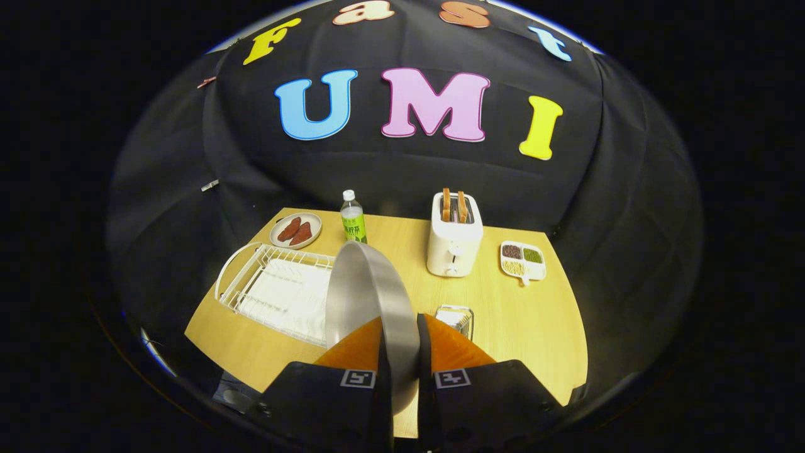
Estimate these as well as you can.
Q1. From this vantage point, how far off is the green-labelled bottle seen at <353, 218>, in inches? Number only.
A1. 19.4

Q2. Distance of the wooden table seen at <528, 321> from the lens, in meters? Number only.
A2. 0.389

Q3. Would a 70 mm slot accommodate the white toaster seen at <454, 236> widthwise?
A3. No.

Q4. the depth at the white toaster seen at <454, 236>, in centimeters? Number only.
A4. 42.5

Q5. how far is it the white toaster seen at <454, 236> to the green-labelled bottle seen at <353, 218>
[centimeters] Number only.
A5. 24.8

